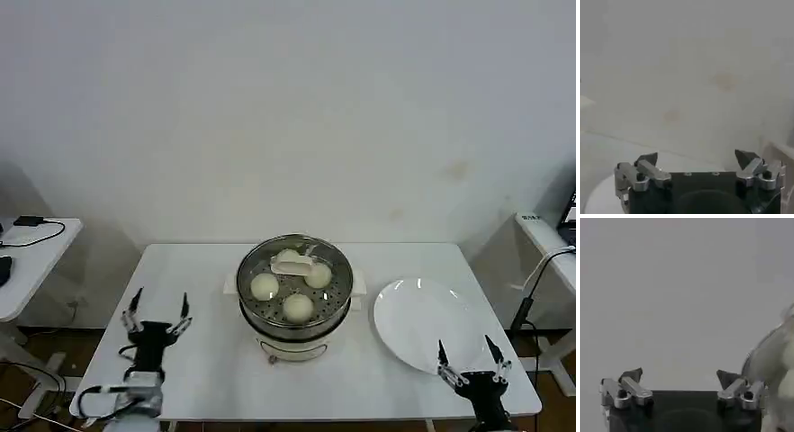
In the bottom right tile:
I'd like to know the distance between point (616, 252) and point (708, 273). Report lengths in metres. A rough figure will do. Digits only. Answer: 0.26
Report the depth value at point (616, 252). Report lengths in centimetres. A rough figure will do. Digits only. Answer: 51
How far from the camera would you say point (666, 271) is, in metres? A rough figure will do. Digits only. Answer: 0.53
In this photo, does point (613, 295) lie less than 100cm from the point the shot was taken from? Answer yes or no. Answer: Yes
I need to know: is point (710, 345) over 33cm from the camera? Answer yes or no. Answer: Yes
